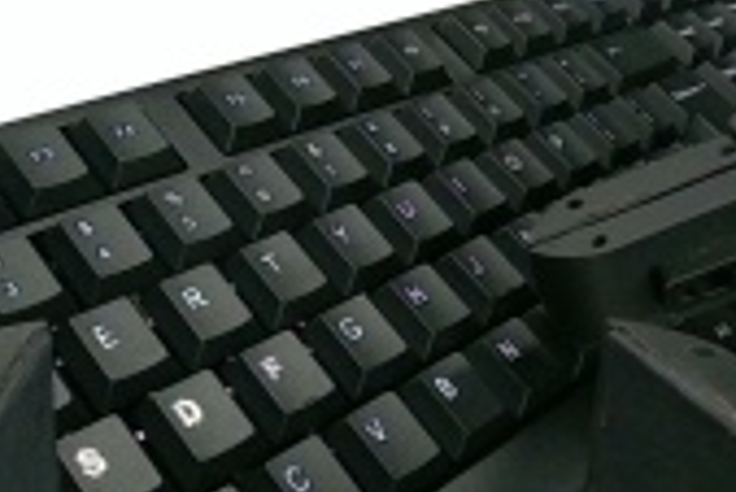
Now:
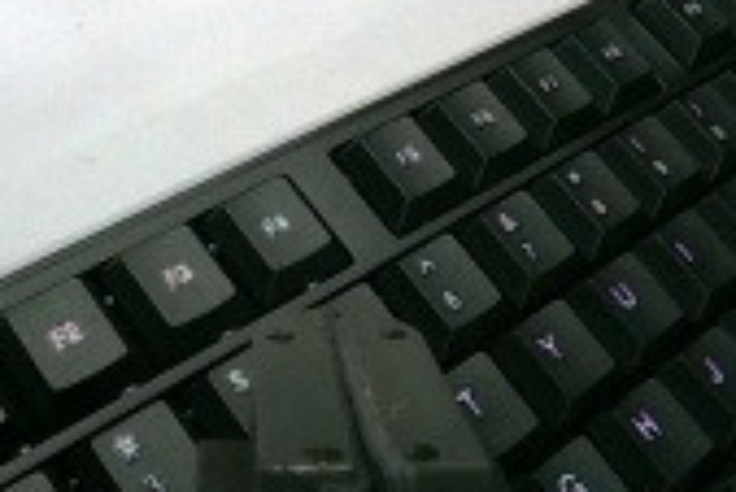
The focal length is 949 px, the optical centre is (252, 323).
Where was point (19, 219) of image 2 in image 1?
out of view
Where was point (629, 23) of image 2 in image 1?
[428, 34]
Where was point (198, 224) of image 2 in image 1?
[65, 128]
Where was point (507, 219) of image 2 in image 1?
[314, 148]
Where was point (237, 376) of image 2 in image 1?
[84, 226]
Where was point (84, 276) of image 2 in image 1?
out of view
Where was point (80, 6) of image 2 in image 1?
out of view
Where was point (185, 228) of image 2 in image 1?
[54, 129]
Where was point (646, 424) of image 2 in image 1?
[415, 293]
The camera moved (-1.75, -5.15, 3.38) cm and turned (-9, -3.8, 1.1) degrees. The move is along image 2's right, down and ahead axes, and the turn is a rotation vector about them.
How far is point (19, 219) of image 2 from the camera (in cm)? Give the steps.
In image 1: out of view, so can't triangulate
Estimated depth ≈ 16.4 cm
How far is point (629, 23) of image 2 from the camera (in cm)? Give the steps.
In image 1: (428, 34)
Lens distortion: small
With the camera's turn undone = (428, 34) rotated by (9, 3.8, -1.1) degrees = (500, -149)
Disparity in y = -149 - 23 = -172 px
Pixels from centre = -149 - 323 = -472 px
Depth = (focal length * move down - pixels from centre * move ahead) / disparity = (949 * (-5.15) - (-472) * 3.38) / (-172) = (-4887.35 - (-1595.36)) / (-172) = -3291.99 / (-172) = 19.1 cm
